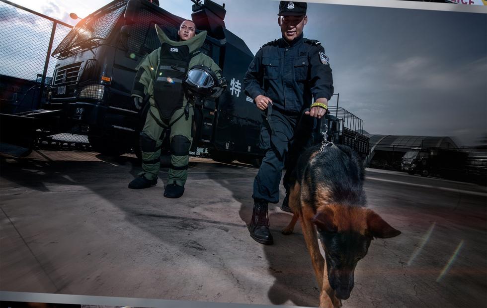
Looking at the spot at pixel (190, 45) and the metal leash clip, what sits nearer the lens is the metal leash clip.
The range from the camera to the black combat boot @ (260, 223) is 6.0 feet.
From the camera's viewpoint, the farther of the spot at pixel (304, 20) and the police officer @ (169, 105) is the police officer @ (169, 105).
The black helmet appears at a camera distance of 7.4 feet.
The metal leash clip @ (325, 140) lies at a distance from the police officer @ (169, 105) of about 4.9 feet.
